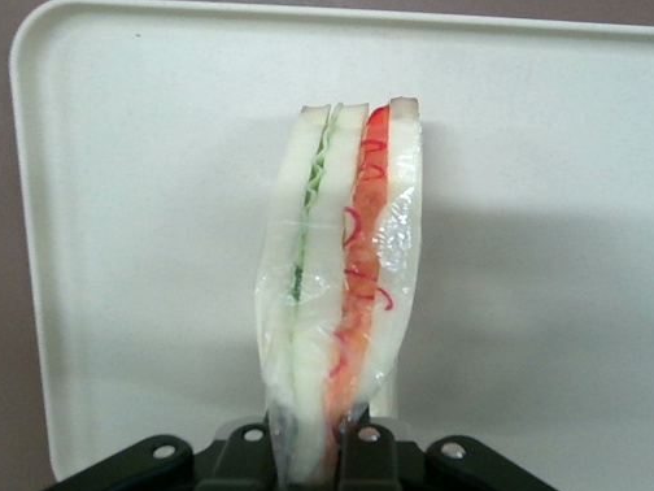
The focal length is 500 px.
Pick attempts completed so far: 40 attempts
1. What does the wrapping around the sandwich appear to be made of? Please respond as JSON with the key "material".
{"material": "clear plastic"}
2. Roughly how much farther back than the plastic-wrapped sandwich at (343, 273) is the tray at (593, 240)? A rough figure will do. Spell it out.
Ten centimetres
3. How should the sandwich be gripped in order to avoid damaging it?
Gently, without squeezing
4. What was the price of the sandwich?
The price of the sandwich cannot be determined from the photo.
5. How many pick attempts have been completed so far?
40 attempts
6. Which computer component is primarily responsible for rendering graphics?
The graphics processing unit (GPU)
